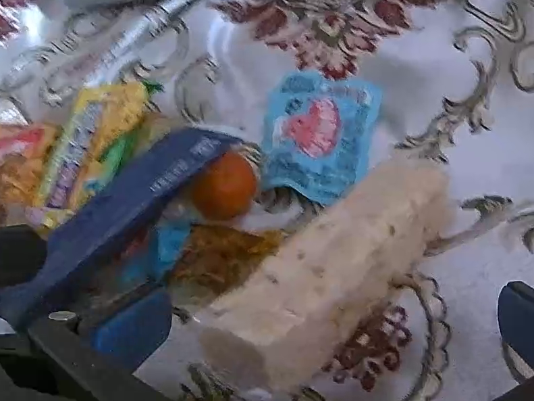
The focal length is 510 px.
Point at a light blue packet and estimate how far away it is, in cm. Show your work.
Location: (319, 121)
Edges: (265, 127), (369, 147)
Size in pixels = sqrt((369 - 265)**2 + (147 - 127)**2) = 106 px
Physical size ~ 6.1 cm
Distance from the camera = focal length * physical size / size in pixels = 510 * 6.1 / 106 = 29.3 cm
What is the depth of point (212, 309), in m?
0.155
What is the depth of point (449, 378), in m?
0.163
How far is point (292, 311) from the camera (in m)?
0.151
